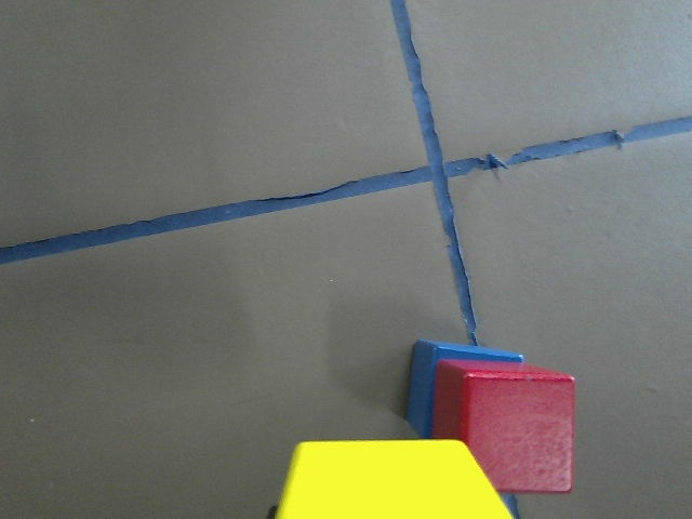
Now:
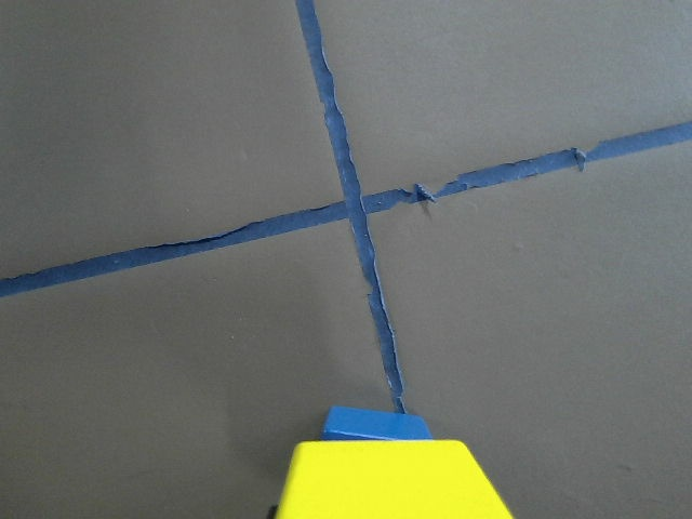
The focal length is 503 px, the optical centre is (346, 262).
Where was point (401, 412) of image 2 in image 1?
[474, 344]
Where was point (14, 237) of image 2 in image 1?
[131, 186]
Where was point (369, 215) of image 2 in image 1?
[449, 179]
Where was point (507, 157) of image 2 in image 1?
[562, 135]
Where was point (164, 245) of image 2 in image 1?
[272, 199]
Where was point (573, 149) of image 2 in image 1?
[614, 131]
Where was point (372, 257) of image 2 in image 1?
[452, 214]
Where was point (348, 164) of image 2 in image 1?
[432, 135]
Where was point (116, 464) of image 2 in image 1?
[229, 390]
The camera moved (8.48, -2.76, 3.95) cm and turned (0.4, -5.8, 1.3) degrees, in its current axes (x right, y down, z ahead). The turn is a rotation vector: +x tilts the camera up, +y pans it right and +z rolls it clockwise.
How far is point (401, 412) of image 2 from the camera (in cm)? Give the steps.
In image 1: (474, 344)
Lens distortion: small
Without the rotation = (474, 344) rotated by (-0.4, 5.8, -1.3) degrees = (532, 347)
Shift in x = 532 - 401 = 131 px
Pixels from centre = 532 - 346 = 186 px
Depth = (focal length · move right - pixels from centre · move ahead) / shift = (503 · 8.48 - 186 · 3.95) / 131 = (4265.44 - 734.7) / 131 = 3530.74 / 131 = 27.0 cm
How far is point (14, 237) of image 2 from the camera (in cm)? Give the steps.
In image 1: (131, 186)
Lens distortion: small
Without the rotation = (131, 186) rotated by (-0.4, 5.8, -1.3) degrees = (188, 196)
Shift in x = 188 - 14 = 174 px
Pixels from centre = 188 - 346 = -158 px
Depth = (focal length · move right - pixels from centre · move ahead) / shift = (503 · 8.48 - (-158) · 3.95) / 174 = (4265.44 - (-624.1)) / 174 = 4889.54 / 174 = 28.1 cm
